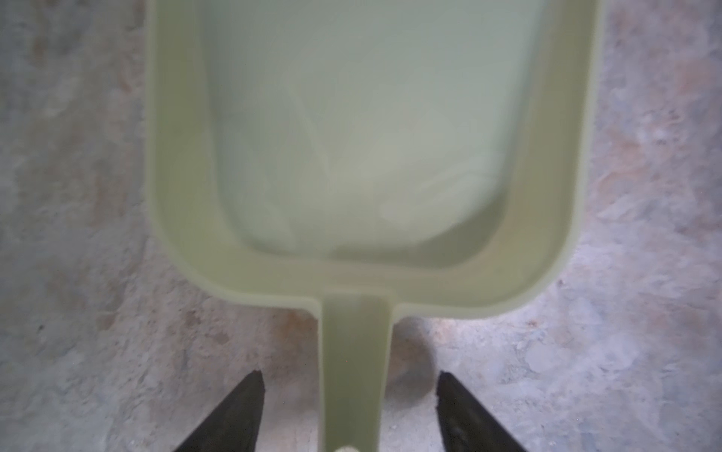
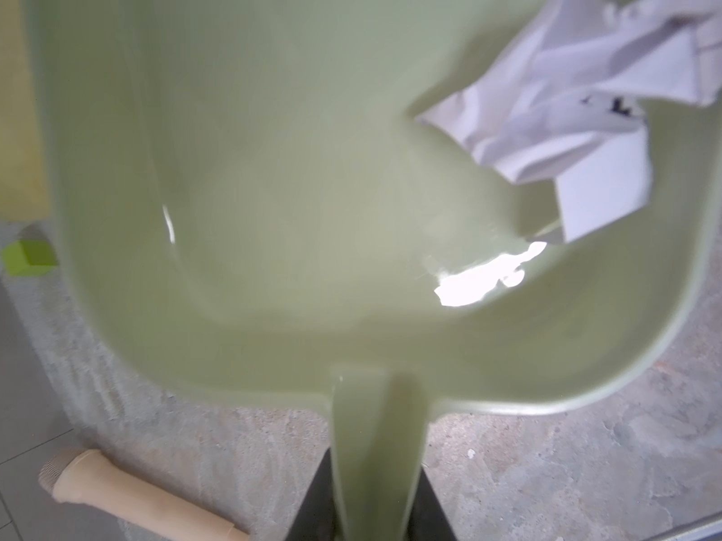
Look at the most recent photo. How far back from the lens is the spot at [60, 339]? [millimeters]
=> 360 mm, roughly.
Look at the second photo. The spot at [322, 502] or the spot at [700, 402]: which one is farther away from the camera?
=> The spot at [700, 402] is more distant.
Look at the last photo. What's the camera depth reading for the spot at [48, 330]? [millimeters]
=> The camera is 363 mm from the spot at [48, 330].
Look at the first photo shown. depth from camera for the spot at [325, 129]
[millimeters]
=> It's about 88 mm away.
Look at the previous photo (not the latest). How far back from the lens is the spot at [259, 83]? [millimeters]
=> Close to 86 mm.
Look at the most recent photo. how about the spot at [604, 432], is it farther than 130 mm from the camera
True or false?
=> true
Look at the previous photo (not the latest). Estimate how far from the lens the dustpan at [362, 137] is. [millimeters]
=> Its depth is about 88 mm.
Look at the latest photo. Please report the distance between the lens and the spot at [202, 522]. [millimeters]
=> It's 304 mm away.
